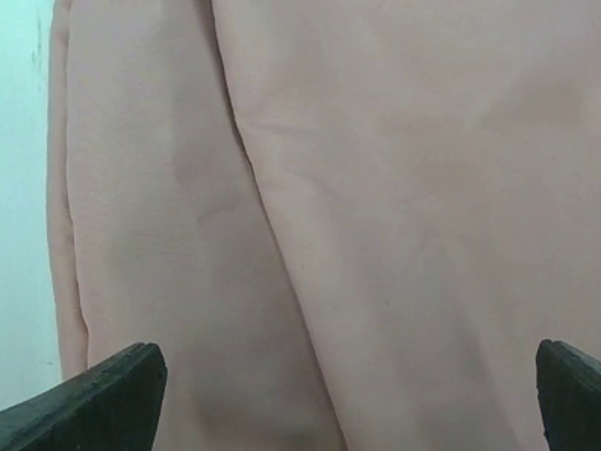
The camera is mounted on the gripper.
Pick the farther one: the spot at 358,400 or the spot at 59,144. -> the spot at 59,144
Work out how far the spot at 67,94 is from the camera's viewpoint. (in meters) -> 0.214m
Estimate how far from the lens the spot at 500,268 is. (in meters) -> 0.190m
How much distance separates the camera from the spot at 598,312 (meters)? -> 0.190m
